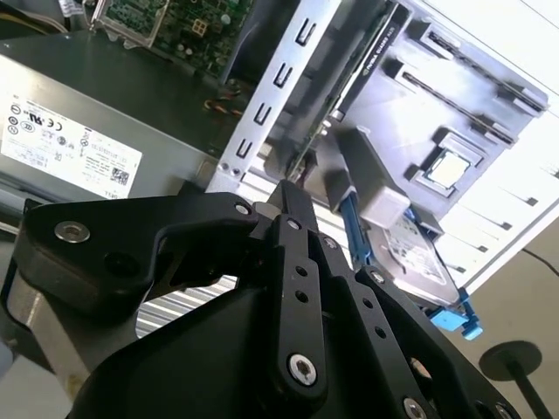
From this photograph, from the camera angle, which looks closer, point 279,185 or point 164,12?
point 279,185

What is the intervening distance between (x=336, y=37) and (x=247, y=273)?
0.278 metres

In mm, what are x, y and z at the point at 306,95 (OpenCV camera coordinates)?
(27, -113, 343)

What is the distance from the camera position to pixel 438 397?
8.3 centimetres

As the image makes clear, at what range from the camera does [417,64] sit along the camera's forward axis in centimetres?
31.8

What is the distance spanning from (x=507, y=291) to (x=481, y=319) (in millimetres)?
204

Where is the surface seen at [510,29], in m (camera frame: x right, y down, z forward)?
(0.210, -0.163, 0.310)

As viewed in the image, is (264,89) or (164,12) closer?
(264,89)

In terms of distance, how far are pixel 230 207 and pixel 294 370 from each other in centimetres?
6.2

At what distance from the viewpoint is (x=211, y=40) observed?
1.003 feet

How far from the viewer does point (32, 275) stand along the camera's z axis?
66 mm

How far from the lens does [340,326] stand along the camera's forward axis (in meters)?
0.089

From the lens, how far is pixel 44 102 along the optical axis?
194 millimetres

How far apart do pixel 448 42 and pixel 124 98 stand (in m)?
0.264

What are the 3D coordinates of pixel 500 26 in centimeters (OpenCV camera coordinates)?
(20.0, -16.5, 30.9)

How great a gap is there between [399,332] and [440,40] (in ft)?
0.922

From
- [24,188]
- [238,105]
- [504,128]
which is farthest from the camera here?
[504,128]

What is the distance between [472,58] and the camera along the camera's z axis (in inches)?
12.35

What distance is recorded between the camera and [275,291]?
3.17 inches

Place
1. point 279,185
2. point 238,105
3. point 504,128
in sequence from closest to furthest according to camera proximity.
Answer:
1. point 279,185
2. point 238,105
3. point 504,128

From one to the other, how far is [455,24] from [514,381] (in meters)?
2.318

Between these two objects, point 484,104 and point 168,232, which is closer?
point 168,232

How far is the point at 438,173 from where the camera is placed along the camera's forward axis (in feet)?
1.196
